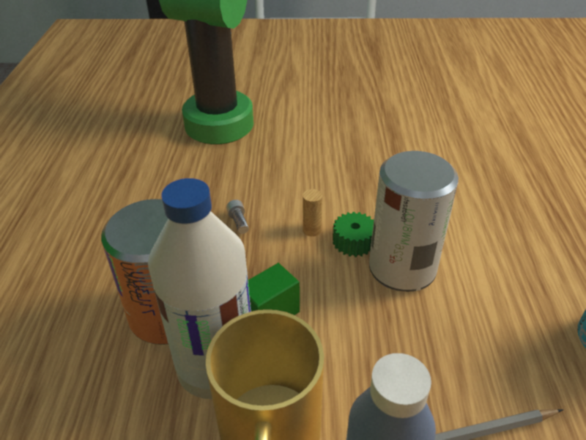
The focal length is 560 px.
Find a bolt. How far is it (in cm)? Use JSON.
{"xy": [237, 215], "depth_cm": 59.3}
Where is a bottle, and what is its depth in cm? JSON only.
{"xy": [196, 279], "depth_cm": 36.0}
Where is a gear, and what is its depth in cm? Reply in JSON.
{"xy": [353, 234], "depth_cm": 55.7}
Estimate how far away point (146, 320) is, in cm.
46.1
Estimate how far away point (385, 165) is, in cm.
47.6
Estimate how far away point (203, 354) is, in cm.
40.6
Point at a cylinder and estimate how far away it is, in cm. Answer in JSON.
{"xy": [312, 213], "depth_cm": 56.6}
